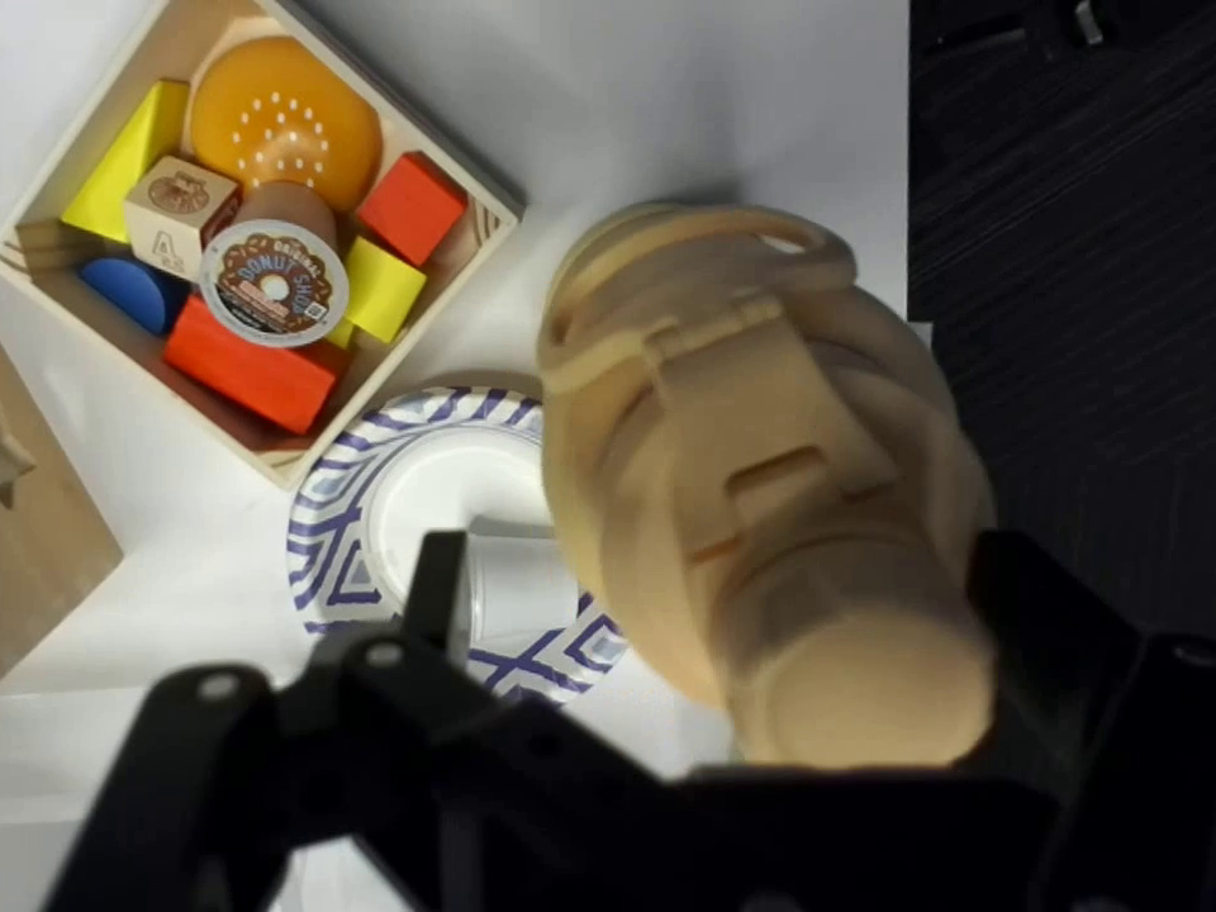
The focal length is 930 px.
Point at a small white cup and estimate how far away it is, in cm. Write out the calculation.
Pixel: (523, 584)
Opposite edges: (521, 537), (526, 637)
Size in the image = sqrt((526 - 521)**2 + (637 - 537)**2) = 100 px
Physical size ~ 4.2 cm
Distance from the camera = focal length * physical size / size in the image = 930 * 4.2 / 100 = 39.1 cm
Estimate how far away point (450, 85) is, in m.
0.363
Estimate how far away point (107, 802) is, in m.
0.090
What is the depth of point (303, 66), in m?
0.339
